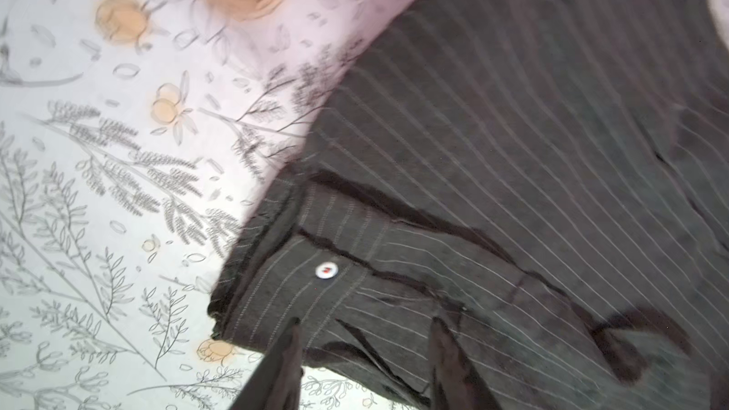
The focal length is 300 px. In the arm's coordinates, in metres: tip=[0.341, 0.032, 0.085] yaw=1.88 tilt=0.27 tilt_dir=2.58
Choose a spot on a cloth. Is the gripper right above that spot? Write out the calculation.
Cloth: pixel (549, 179)
Where the gripper would land: (333, 219)
Offset right in the picture ~ 0.149 m
Offset up in the picture ~ 0.005 m
Picture right, in the arm's axes = (cos(yaw), sin(yaw)) = (cos(1.88), sin(1.88)) = (-0.304, 0.953)
Picture up, in the arm's axes = (-sin(yaw), cos(yaw)) = (-0.953, -0.304)
Move = offset right * picture right + offset up * picture up = 0.149 * (-0.304, 0.953) + 0.005 * (-0.953, -0.304) = (-0.050, 0.140) m
Goal = tip + move = (0.341, 0.032) + (-0.050, 0.140) = (0.291, 0.172) m
Length of the move = sqrt((-0.050)**2 + 0.140**2) = 0.149 m
Lined up (within 0.02 m)? 0.149 >= 0.02, so no
